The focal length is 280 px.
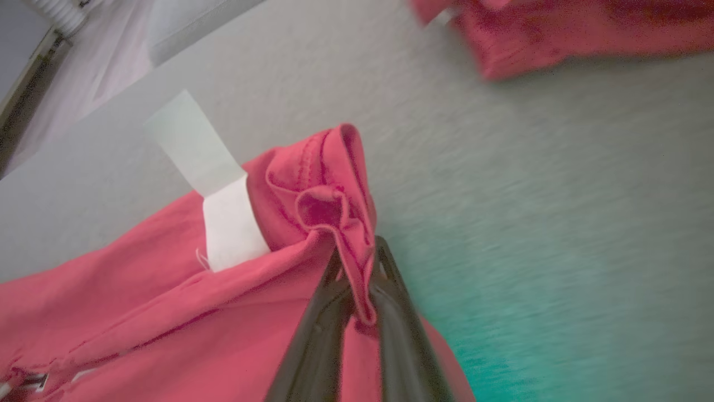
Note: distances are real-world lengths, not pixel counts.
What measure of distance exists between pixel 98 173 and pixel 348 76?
0.758 ft

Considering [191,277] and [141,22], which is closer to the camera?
[191,277]

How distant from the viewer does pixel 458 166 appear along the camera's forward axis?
0.417 ft

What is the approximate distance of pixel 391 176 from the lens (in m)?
0.135

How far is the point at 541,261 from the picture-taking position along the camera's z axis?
0.105 m

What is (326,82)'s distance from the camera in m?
0.175

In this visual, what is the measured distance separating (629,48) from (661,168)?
0.182 ft

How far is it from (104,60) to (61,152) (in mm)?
2027

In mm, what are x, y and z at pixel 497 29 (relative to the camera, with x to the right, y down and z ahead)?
(61, -84, 116)

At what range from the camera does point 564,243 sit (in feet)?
0.342

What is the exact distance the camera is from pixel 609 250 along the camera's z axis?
99 millimetres

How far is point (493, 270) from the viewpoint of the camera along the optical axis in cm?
10.9

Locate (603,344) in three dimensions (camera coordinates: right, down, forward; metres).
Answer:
(0.085, 0.042, 0.091)

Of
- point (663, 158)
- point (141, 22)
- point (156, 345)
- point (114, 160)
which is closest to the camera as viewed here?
point (663, 158)

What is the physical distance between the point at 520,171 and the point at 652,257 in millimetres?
55

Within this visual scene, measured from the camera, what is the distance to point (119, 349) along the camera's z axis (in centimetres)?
14.3

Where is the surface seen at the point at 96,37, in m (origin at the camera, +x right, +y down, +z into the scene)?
(-1.953, -1.398, 1.940)

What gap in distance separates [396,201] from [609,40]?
115 millimetres

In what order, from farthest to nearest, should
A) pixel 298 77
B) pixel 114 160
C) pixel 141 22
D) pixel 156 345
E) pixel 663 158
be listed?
1. pixel 141 22
2. pixel 114 160
3. pixel 298 77
4. pixel 156 345
5. pixel 663 158

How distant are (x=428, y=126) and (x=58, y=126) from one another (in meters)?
2.197

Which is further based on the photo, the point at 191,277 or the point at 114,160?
the point at 114,160

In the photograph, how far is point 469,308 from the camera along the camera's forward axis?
10.7 cm

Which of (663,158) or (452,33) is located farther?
(452,33)
